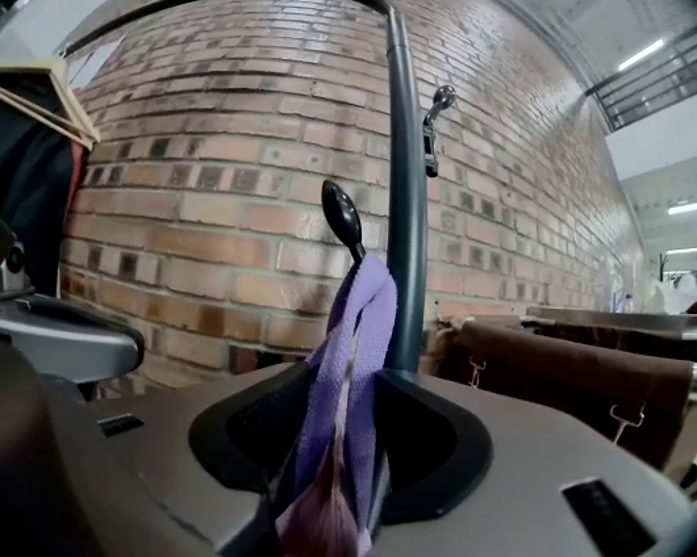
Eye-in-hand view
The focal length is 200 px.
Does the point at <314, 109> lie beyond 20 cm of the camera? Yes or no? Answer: Yes.
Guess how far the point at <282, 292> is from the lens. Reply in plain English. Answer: Its depth is about 32.2 cm.
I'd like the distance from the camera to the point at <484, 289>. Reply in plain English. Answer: The depth is 41.2 cm.
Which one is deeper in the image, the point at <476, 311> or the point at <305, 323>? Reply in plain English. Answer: Probably the point at <476, 311>.
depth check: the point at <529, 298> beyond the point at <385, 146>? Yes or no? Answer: Yes.
